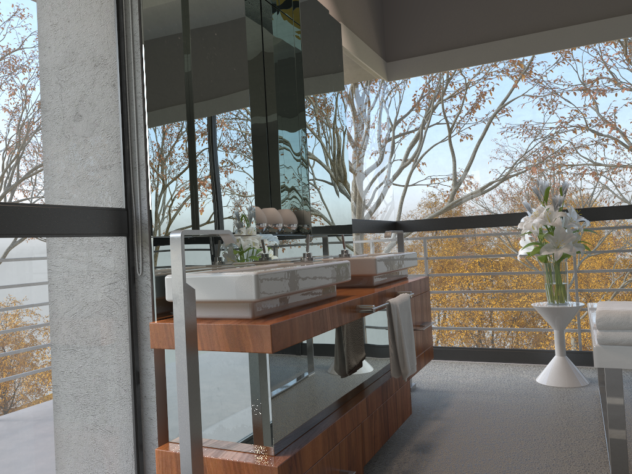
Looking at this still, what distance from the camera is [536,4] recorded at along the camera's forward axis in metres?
3.85

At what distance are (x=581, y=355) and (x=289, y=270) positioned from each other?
2824 millimetres

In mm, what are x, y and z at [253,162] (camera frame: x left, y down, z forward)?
(321, -356, 2831)

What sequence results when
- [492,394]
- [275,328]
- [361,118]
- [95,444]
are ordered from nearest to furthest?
[275,328] → [492,394] → [95,444] → [361,118]

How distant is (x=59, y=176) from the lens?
5.56m

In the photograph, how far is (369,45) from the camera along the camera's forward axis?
3.97 metres

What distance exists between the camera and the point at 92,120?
582cm

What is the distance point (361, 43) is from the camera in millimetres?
3804

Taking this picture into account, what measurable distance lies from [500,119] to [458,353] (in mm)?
3075

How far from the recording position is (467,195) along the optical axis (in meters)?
16.1

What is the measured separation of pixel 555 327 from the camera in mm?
3384

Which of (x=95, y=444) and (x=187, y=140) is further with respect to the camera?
(x=95, y=444)

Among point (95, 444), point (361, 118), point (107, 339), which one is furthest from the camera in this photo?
point (361, 118)

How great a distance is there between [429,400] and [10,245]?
1995cm

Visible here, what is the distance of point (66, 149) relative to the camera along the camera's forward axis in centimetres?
535

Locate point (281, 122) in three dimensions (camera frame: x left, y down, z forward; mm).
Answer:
(184, -585, 2937)

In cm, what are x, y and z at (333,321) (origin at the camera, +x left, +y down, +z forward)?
(-6, 32, 195)

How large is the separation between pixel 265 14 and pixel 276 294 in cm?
188

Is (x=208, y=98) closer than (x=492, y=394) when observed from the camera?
Yes

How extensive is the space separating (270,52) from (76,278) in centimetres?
358

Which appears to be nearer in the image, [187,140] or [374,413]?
[187,140]

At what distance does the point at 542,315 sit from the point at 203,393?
2.42 m

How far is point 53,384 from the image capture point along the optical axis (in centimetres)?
514
